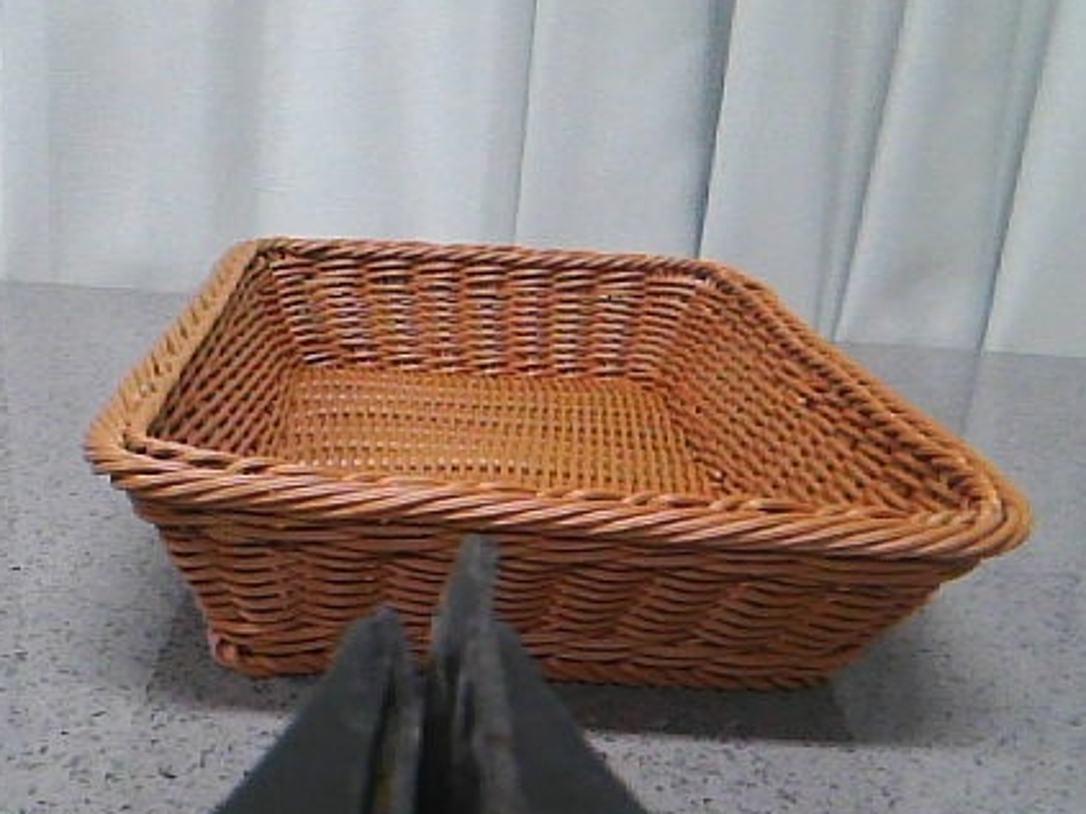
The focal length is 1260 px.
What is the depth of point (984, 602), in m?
0.43
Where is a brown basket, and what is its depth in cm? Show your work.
Location: (715, 507)
Endpoints: (88, 452), (994, 474)
Apparent span = √((994 - 88)² + (474 - 452)²) = 906 px
True span ≈ 23.8 cm
Depth = focal length · true span / apparent span = 1260 · 23.8 / 906 = 33.1 cm
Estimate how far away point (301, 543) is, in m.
0.31
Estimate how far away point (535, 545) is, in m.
0.30
